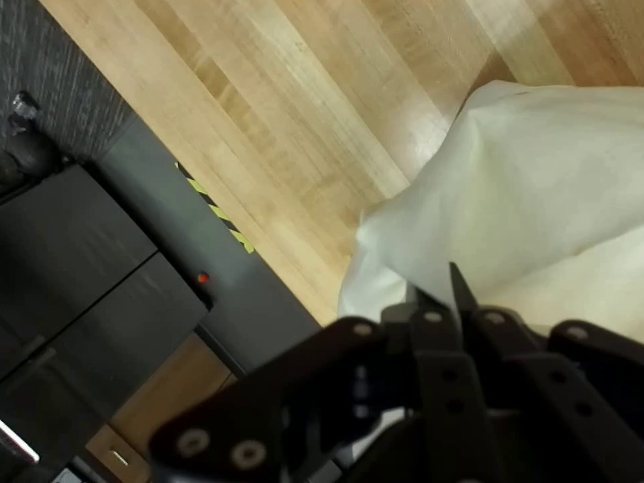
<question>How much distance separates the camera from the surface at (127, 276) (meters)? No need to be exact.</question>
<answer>2.35</answer>
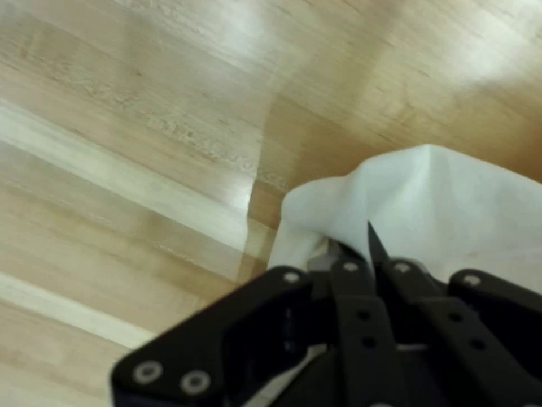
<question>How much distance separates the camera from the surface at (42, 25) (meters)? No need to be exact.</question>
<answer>0.21</answer>
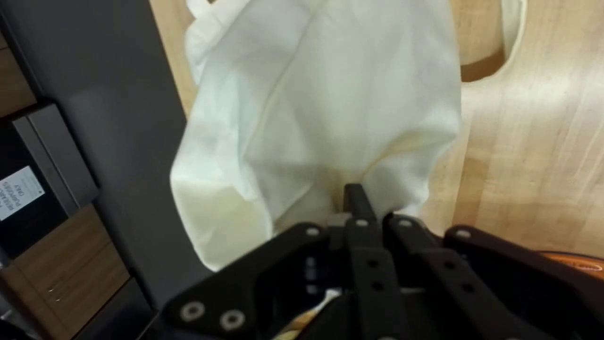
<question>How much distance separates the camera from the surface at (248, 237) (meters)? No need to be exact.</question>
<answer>0.18</answer>
